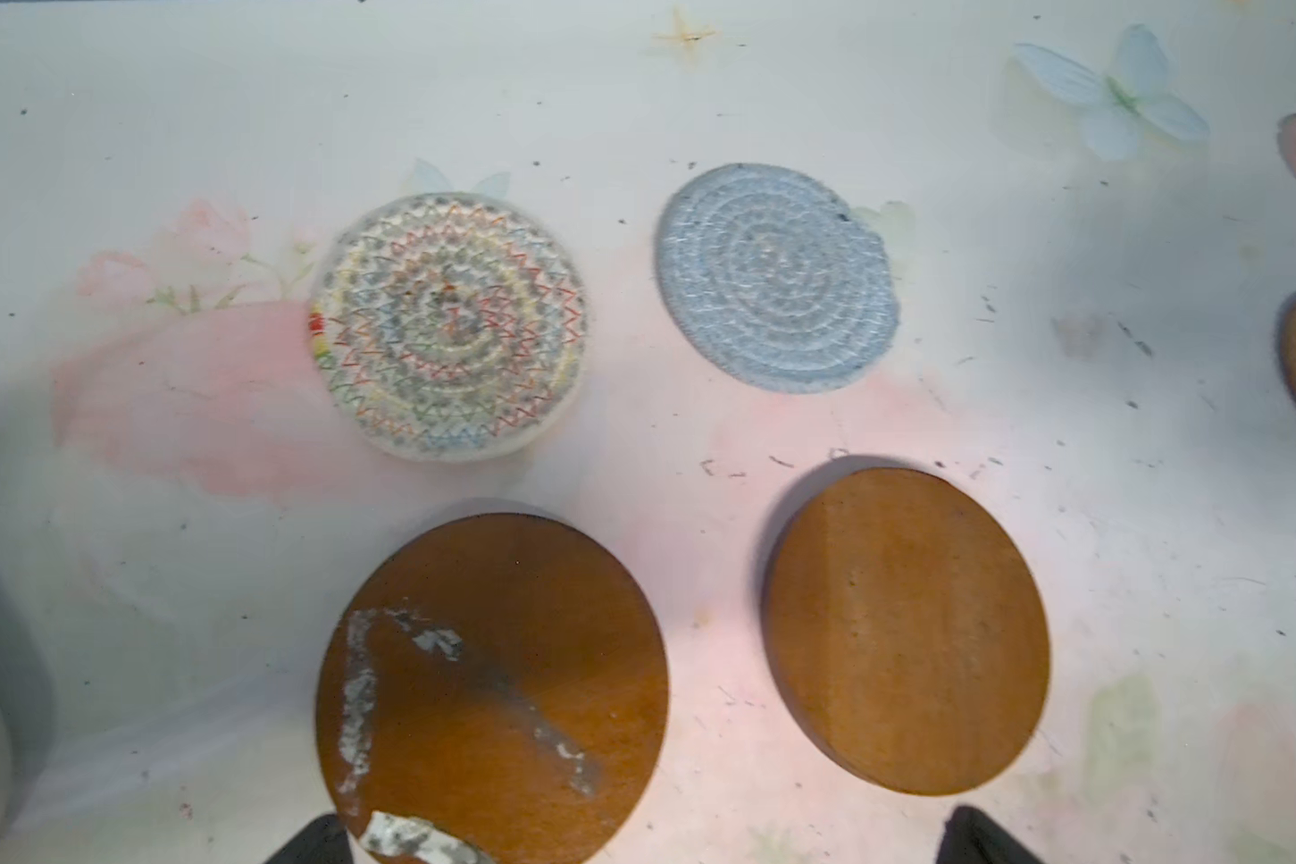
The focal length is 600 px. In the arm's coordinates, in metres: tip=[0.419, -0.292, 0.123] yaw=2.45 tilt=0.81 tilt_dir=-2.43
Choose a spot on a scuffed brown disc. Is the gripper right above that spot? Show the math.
Scuffed brown disc: pixel (501, 727)
Spot straight below the gripper: (584, 771)
Error right in the picture ≈ -0.027 m
Error up in the picture ≈ 0.012 m
Picture right, in the arm's axes = (cos(yaw), sin(yaw)) = (cos(2.45), sin(2.45)) = (-0.770, 0.638)
Picture up, in the arm's axes = (-sin(yaw), cos(yaw)) = (-0.638, -0.770)
Move = error right × picture right + error up × picture up = -0.027 × (-0.770, 0.638) + 0.012 × (-0.638, -0.770) = (0.013, -0.026) m
Goal = tip + move = (0.419, -0.292) + (0.013, -0.026) = (0.432, -0.318) m
Length of the move = √(0.013² + (-0.026)²) = 0.029 m
Lined up (within 0.02 m)? 0.029 ≥ 0.02, so no
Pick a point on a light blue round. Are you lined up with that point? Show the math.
Light blue round: pixel (775, 273)
Spot straight below the gripper: (584, 771)
Error right in the picture ≈ 0.079 m
Error up in the picture ≈ 0.182 m
Picture right, in the arm's axes = (cos(yaw), sin(yaw)) = (cos(2.45), sin(2.45)) = (-0.770, 0.638)
Picture up, in the arm's axes = (-sin(yaw), cos(yaw)) = (-0.638, -0.770)
Move = error right × picture right + error up × picture up = 0.079 × (-0.770, 0.638) + 0.182 × (-0.638, -0.770) = (-0.177, -0.090) m
Goal = tip + move = (0.419, -0.292) + (-0.177, -0.090) = (0.242, -0.382) m
Length of the move = √((-0.177)² + (-0.090)²) = 0.199 m
Lined up (within 0.02 m)? 0.199 ≥ 0.02, so no
